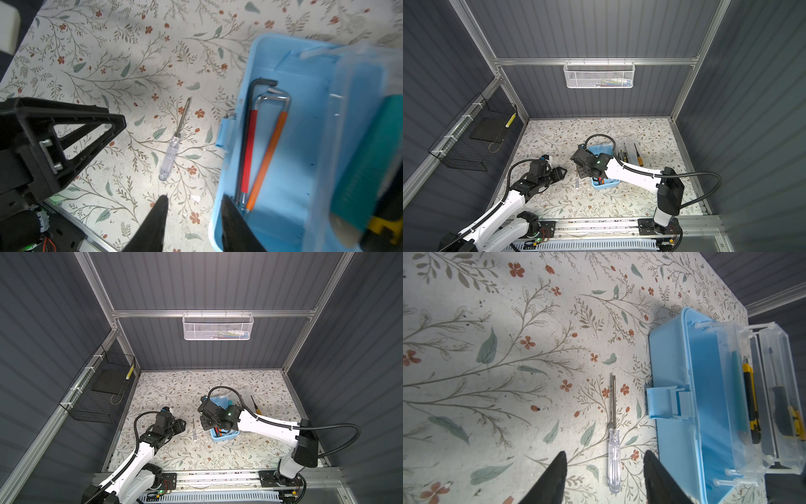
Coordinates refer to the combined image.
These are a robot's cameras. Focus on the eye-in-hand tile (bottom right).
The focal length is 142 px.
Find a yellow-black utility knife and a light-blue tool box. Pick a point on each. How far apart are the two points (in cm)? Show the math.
Yellow-black utility knife: at (751, 402), depth ≈ 25.9 cm
Light-blue tool box: at (675, 356), depth ≈ 21.2 cm
Difference in the image plane ≈ 17.8 cm
Depth difference = 25.9 - 21.2 = 4.7 cm
Total distance = √(difference in the image plane² + depth difference²) = √(17.8² + 4.7²) = 18.4 cm
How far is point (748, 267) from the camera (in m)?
0.502
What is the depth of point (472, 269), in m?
0.141
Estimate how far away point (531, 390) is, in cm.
15.6
